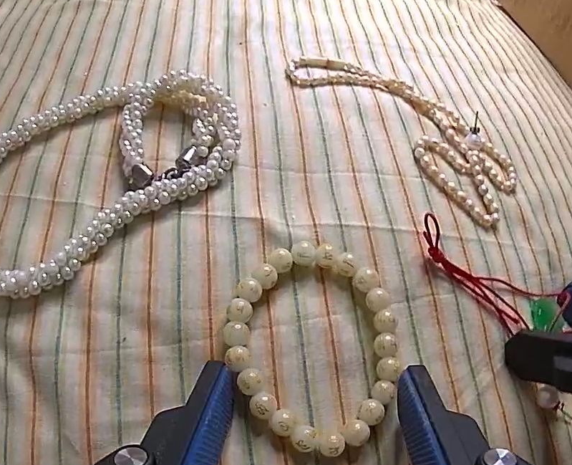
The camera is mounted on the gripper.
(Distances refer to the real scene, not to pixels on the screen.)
Input: How far off is the spot at x=281, y=335 from the spot at x=69, y=13?
Output: 200 mm.
Input: In this picture, how far from the camera is the spot at x=281, y=335?
Output: 129 mm.
Input: Is the spot at x=175, y=37 nearer the camera than the spot at x=38, y=243, or is it the reverse?
Output: The spot at x=38, y=243.
Input: Can you see whether the spot at x=69, y=13 or the spot at x=41, y=104 is farther from the camera?
Output: The spot at x=69, y=13.
